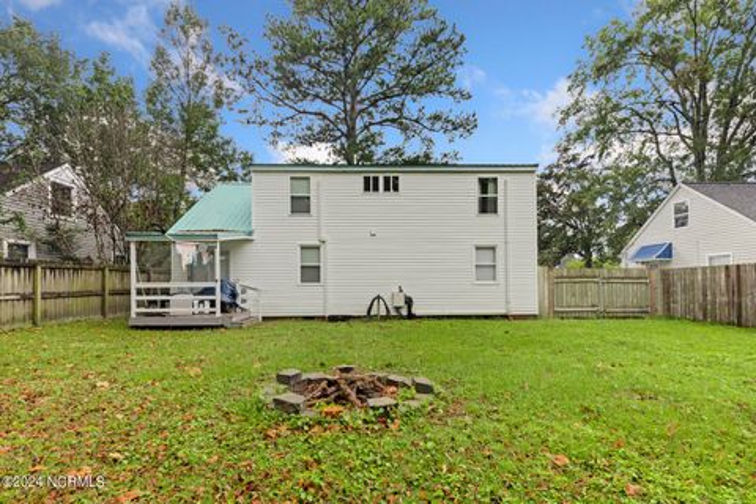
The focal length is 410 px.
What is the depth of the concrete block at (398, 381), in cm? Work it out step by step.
Edges: (385, 378), (411, 383)
Actual span ≈ 30.4 cm
Apparent span = √((411 - 385)² + (383 - 378)²) = 26 px
Distance from the camera = focal length × actual span / apparent span = 410 × 30.4 / 26 = 479.4 cm
